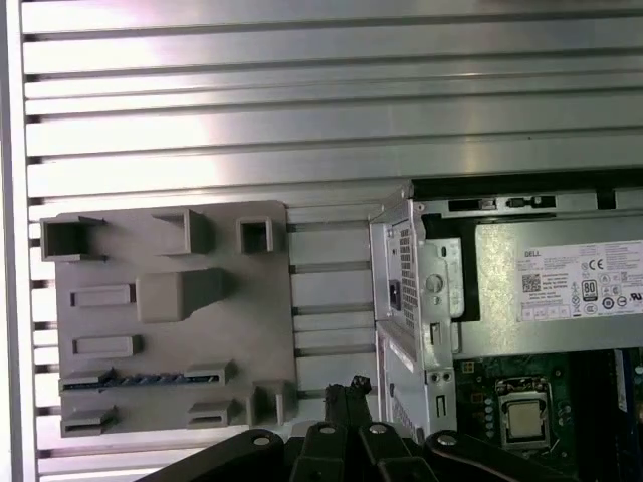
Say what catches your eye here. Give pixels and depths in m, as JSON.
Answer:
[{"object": "plate", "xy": [260, 321], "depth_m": 0.371}, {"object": "ram", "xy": [142, 378], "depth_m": 0.360}]

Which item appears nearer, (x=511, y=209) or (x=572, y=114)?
(x=511, y=209)

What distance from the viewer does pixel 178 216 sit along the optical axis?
34.3 cm

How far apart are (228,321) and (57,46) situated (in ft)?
1.028

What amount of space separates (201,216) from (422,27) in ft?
0.923

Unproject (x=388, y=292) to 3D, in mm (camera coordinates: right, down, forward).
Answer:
(62, 42, 365)

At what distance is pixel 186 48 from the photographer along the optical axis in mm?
382

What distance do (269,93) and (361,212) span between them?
0.144 metres

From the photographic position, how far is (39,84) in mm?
380

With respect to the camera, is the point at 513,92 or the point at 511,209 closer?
the point at 511,209

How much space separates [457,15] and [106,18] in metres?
0.342

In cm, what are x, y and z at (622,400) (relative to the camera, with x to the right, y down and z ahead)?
(26.7, 13.6, 34.7)

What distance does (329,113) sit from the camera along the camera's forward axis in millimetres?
383

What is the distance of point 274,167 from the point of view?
381 millimetres

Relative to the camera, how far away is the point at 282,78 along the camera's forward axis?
38.3 centimetres

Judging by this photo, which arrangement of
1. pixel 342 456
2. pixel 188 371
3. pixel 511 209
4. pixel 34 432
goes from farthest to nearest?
1. pixel 34 432
2. pixel 188 371
3. pixel 511 209
4. pixel 342 456

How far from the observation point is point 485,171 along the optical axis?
0.385 m

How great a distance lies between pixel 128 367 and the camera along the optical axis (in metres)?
0.367
